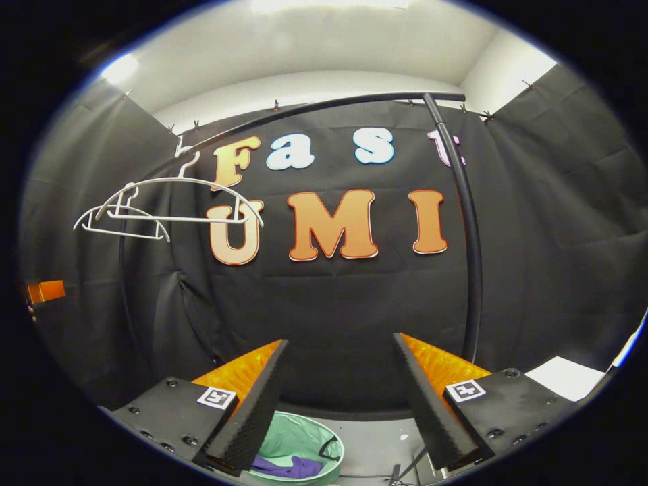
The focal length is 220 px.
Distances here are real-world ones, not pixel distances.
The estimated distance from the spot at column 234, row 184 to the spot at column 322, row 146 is five hundred one millimetres.
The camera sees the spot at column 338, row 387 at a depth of eight hundred eighty-six millimetres.
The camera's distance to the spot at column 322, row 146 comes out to one thousand one millimetres.
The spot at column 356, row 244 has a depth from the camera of eight hundred ninety-nine millimetres.
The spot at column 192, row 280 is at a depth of nine hundred ninety millimetres.
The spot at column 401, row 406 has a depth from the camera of eight hundred twenty-six millimetres.
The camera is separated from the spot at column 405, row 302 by eight hundred fifty-seven millimetres.
